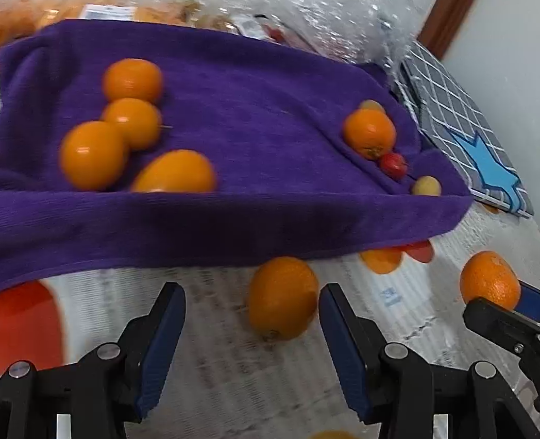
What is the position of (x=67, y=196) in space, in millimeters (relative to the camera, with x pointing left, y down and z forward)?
(74, -8, 98)

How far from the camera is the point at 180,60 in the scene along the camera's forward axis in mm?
249

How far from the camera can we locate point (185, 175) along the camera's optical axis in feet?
0.452

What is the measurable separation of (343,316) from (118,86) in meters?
0.181

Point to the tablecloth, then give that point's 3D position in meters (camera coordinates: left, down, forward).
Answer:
(205, 367), at (0.025, 0.060, 0.117)

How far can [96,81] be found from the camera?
0.197 metres

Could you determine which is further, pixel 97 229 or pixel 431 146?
pixel 431 146

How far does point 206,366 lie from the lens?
0.118 meters

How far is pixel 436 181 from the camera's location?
227 millimetres

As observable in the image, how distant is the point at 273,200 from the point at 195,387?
84mm

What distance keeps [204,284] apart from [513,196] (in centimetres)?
41.5

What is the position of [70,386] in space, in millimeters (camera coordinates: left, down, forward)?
(51, 44, 62)

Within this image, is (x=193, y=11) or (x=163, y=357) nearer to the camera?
(x=163, y=357)

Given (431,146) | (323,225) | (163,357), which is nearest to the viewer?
(163,357)

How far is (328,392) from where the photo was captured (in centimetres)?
12.8

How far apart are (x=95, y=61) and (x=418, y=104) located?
36.2cm

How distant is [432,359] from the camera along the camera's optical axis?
15.8 cm

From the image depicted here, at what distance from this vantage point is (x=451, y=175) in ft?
0.826

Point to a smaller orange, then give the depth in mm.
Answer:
(282,297), 124 mm
